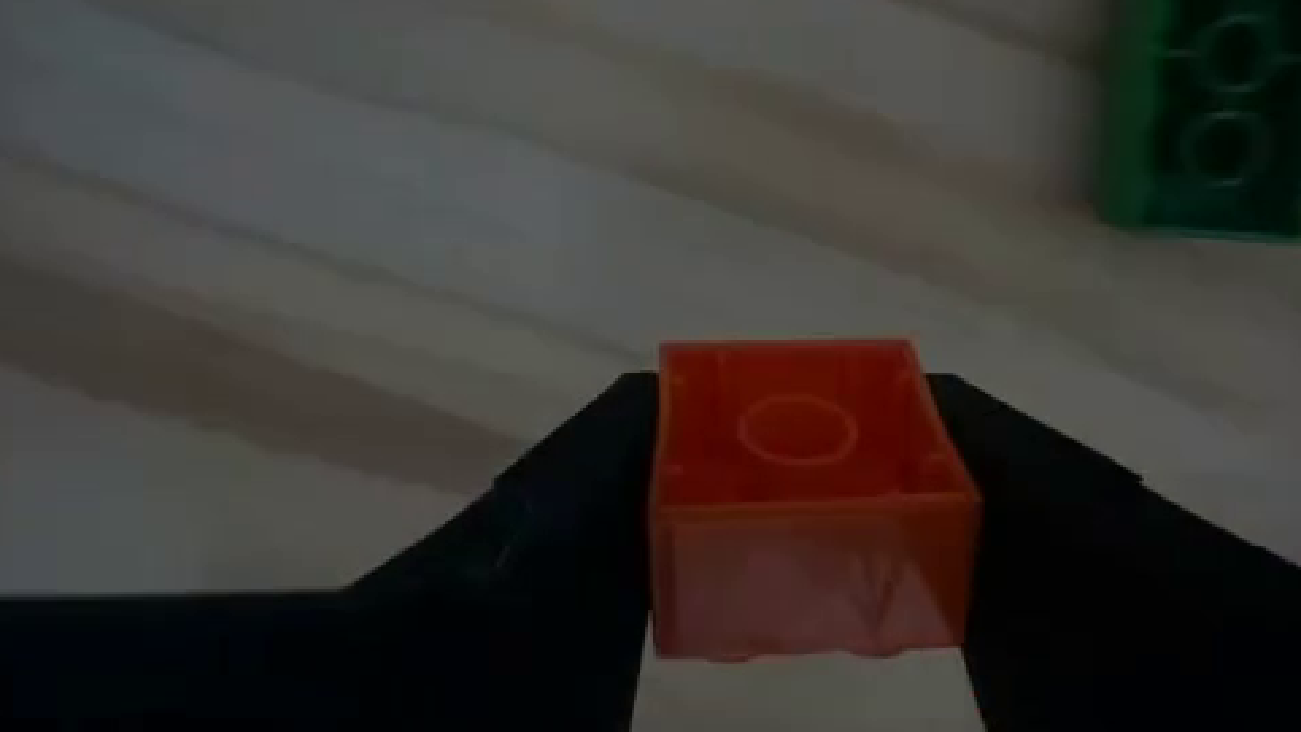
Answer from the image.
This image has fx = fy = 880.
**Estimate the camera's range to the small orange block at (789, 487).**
About 0.086 m.

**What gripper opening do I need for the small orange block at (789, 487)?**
About 0.031 m.

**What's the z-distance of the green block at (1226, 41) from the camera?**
About 0.151 m.

